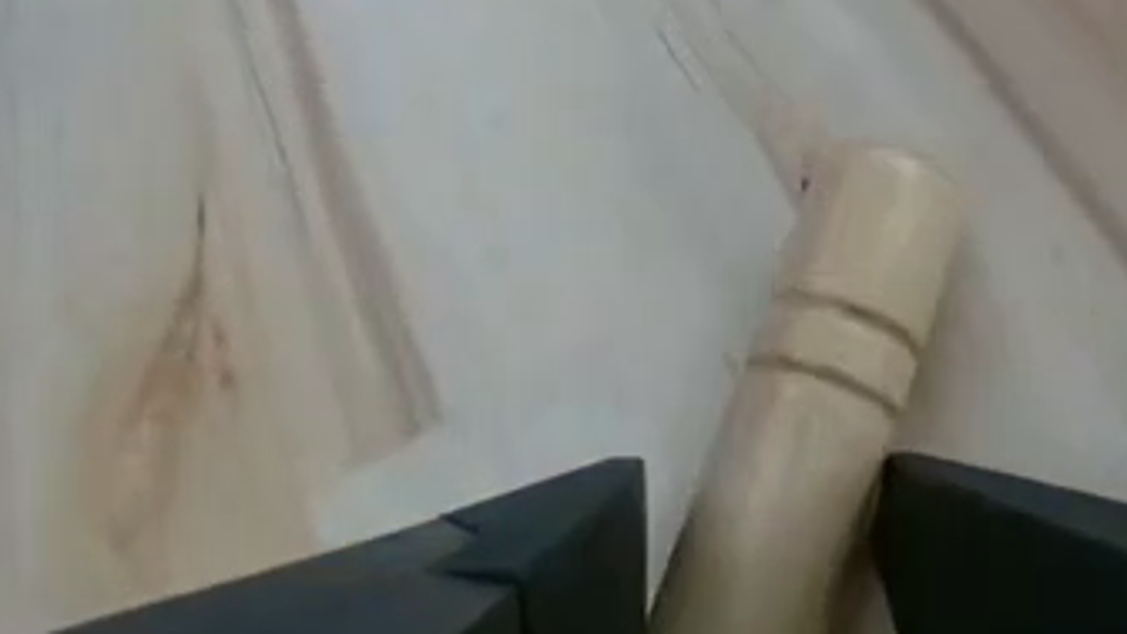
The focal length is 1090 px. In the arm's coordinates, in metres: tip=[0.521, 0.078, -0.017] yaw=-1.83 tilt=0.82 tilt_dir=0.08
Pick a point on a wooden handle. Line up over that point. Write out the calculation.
Wooden handle: at (826, 377)
Spot straight below the gripper: (774, 512)
Gap right in the picture: about 0.011 m
Gap up in the picture: about 0.007 m
Picture right, in the arm's axes = (cos(yaw), sin(yaw)) = (cos(-1.83), sin(-1.83)) = (-0.256, -0.967)
Picture up, in the arm's axes = (-sin(yaw), cos(yaw)) = (0.967, -0.256)
Move = gap right * picture right + gap up * picture up = 0.011 * (-0.256, -0.967) + 0.007 * (0.967, -0.256) = (0.004, -0.012) m
New position = tip + move = (0.521, 0.078) + (0.004, -0.012) = (0.525, 0.066) m
Distance to move = sqrt(0.004^2 + (-0.012)^2) = 0.013 m
Lined up already (within 0.02 m)? 0.013 < 0.02, so yes
